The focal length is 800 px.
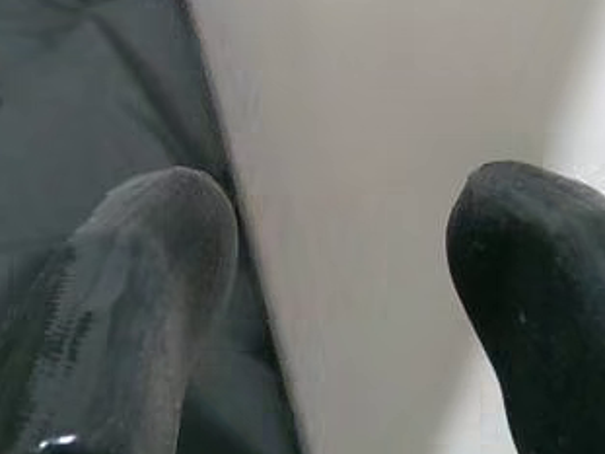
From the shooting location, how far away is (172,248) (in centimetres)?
7.9

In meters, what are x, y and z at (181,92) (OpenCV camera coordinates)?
(-0.061, -0.068, 0.393)

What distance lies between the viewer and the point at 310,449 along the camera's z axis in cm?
24.5

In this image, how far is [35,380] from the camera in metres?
0.06

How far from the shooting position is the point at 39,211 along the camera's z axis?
11.97 inches

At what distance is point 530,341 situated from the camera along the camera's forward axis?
8.0 centimetres

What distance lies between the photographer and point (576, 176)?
0.11 m

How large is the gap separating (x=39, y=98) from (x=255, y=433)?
222 millimetres

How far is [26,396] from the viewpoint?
60mm

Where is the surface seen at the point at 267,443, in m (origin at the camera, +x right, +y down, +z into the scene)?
(-0.010, 0.062, 0.231)

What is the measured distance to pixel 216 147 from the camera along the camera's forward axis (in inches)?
14.04

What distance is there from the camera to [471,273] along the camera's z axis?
0.09 metres

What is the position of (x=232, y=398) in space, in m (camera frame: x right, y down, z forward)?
(-0.021, 0.051, 0.240)

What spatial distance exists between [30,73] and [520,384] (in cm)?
36.8
